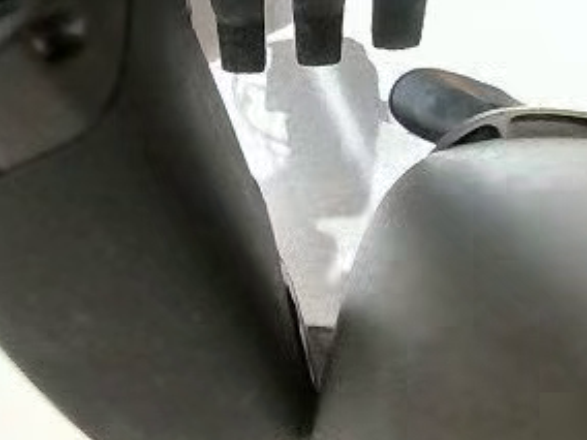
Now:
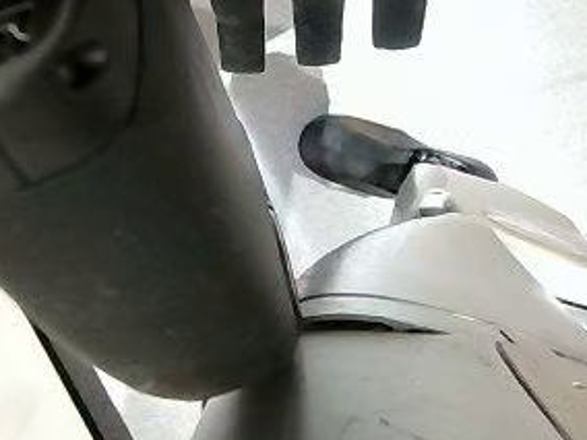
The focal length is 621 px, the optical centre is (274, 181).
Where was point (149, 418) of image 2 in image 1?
hidden
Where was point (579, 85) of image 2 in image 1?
out of view
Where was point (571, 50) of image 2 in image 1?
out of view
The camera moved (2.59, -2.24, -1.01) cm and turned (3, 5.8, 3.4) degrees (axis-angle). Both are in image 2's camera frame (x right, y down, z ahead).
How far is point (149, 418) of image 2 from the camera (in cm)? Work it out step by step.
Same point in image 1: hidden, so can't triangulate
Depth ≈ 71.9 cm
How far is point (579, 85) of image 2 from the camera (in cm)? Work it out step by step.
Same point in image 1: out of view, so can't triangulate
Depth ≈ 74.8 cm
